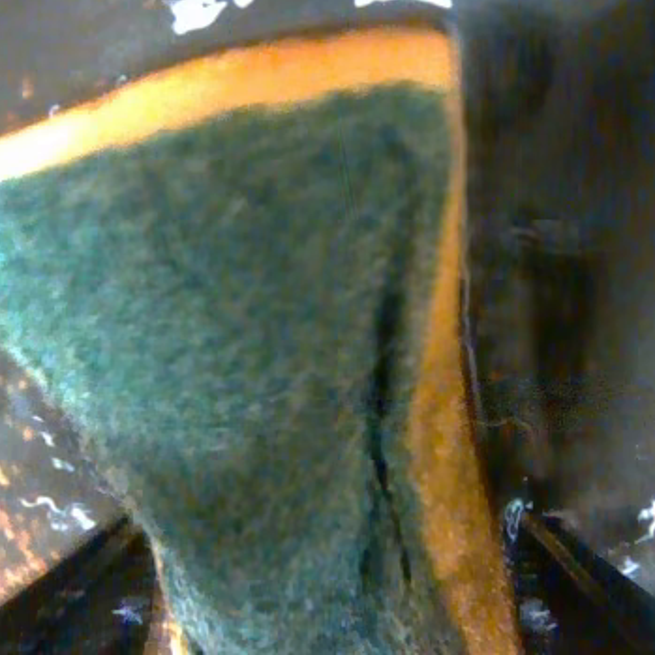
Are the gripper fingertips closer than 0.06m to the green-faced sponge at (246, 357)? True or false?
True.
